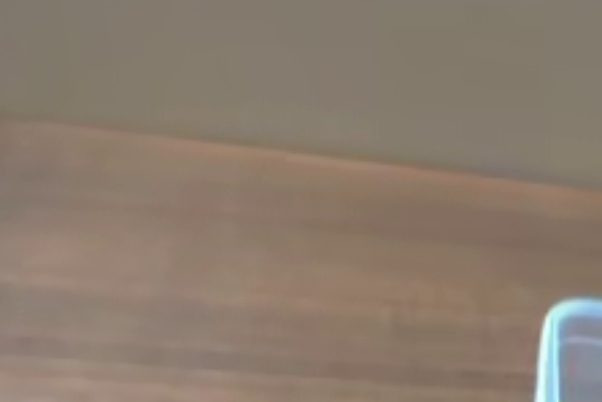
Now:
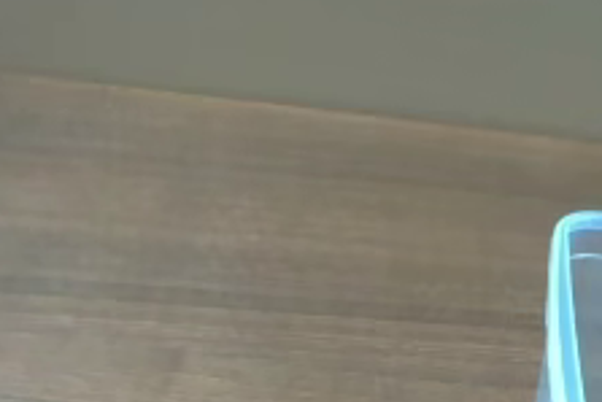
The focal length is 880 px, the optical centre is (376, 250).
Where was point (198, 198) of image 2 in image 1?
[209, 254]
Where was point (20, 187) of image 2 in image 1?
[38, 243]
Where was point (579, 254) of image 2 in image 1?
[568, 339]
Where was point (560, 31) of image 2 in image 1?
[560, 84]
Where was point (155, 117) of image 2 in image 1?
[167, 167]
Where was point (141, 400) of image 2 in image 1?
out of view
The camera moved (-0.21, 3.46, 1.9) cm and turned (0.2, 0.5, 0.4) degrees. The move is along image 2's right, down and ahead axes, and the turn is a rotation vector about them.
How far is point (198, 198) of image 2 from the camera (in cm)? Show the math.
In image 1: (209, 254)
Lens distortion: small
Corrected for the turn = (209, 254) rotated by (-0.2, -0.5, -0.4) degrees = (201, 258)
Parallax in y = 258 − 198 = 60 px
Pixels from centre = 258 − 250 = 8 px
Depth = (focal length × move down − pixels from centre × move ahead) / parallax = (880 × 3.46 − 8 × 1.9) / 60 = (3044.8 − 15.2) / 60 = 3029.6 / 60 = 50.5 cm
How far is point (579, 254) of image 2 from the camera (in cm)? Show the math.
In image 1: (568, 339)
Lens distortion: small
Corrected for the turn = (568, 339) rotated by (-0.2, -0.5, -0.4) degrees = (561, 341)
Parallax in y = 341 − 254 = 87 px
Pixels from centre = 341 − 250 = 91 px
Depth = (focal length × move down − pixels from centre × move ahead) / parallax = (880 × 3.46 − 91 × 1.9) / 87 = (3044.8 − 172.9) / 87 = 2871.9 / 87 = 33.0 cm
